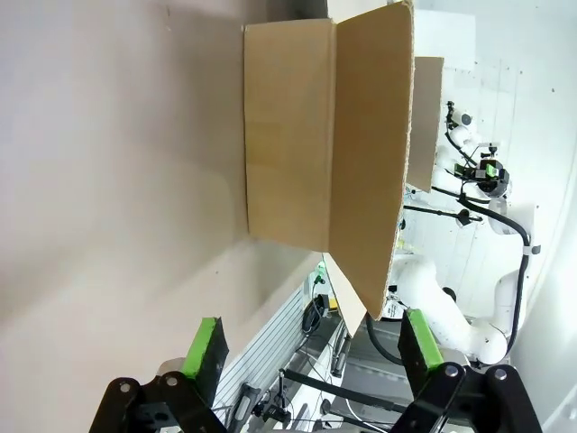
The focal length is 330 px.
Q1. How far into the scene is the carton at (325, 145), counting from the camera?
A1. 31.5 cm

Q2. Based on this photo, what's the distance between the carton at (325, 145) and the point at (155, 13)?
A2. 19.9 cm

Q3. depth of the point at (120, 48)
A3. 19.1 cm

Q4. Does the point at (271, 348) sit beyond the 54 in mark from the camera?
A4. No

